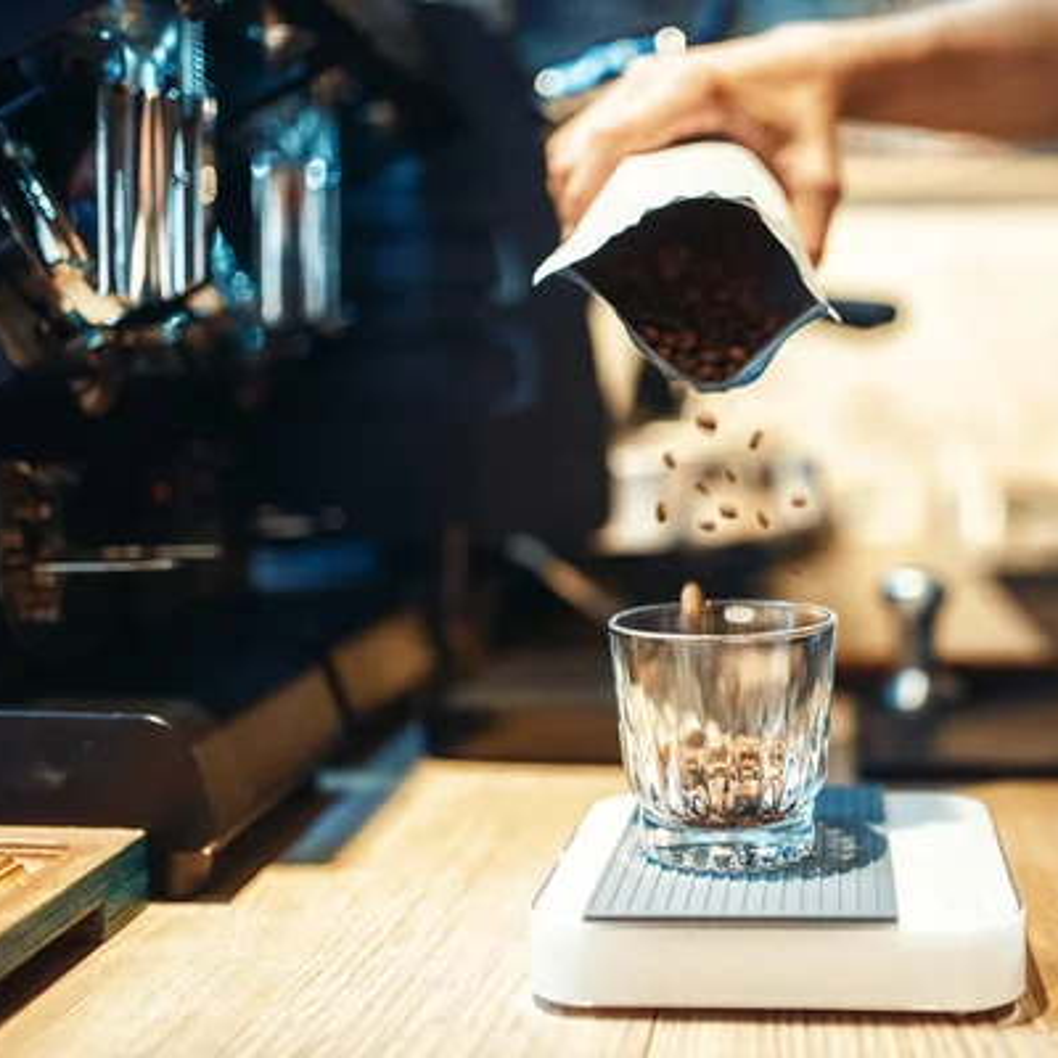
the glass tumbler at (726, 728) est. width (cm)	7.1
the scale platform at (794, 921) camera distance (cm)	82.0
